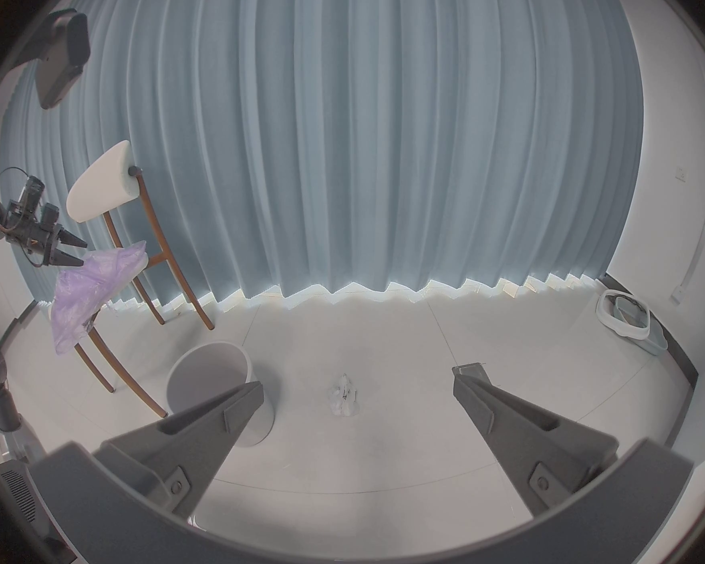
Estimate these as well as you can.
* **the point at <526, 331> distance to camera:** 71.9cm.
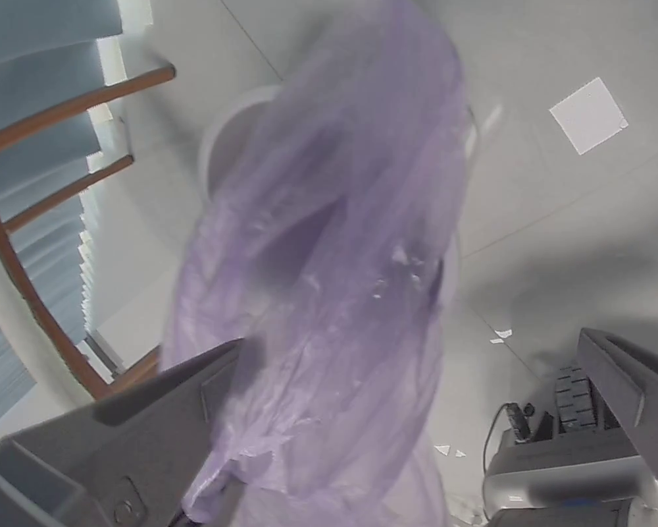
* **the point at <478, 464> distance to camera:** 93.3cm.
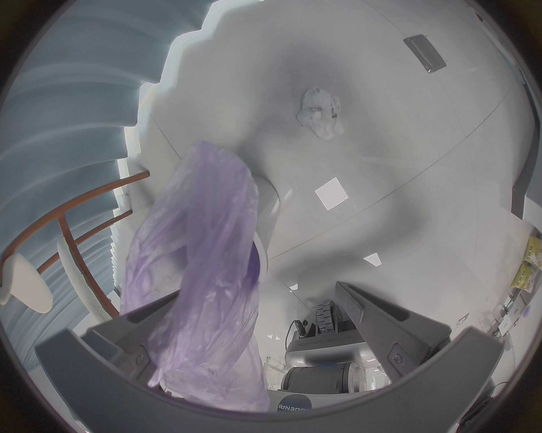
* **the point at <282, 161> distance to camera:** 36.6cm.
